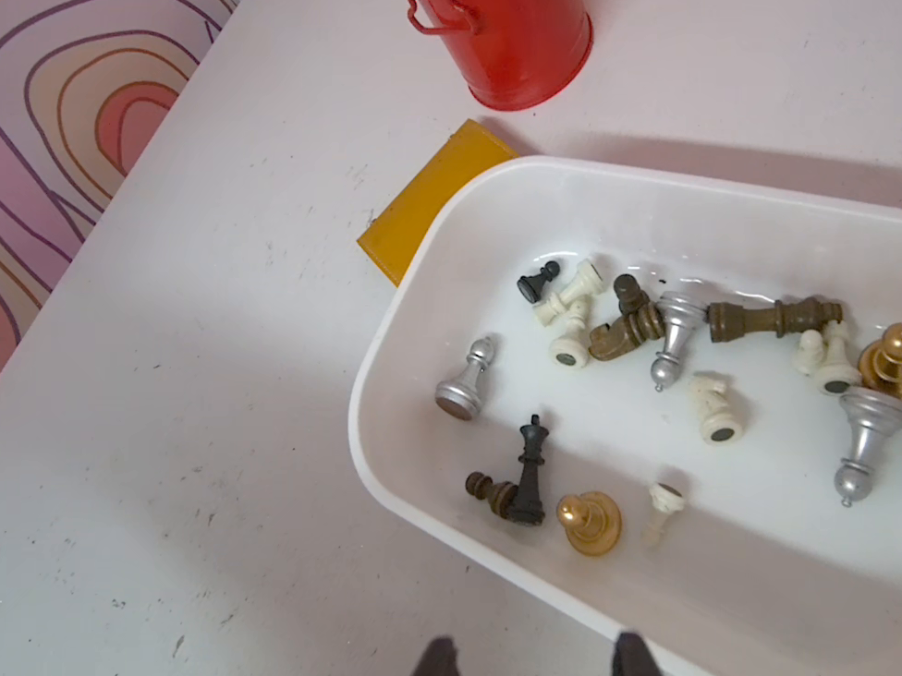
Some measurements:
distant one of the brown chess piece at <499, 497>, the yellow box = The yellow box
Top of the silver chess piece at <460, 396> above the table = 2.4 centimetres
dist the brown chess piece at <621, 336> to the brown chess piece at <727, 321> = 5.1 centimetres
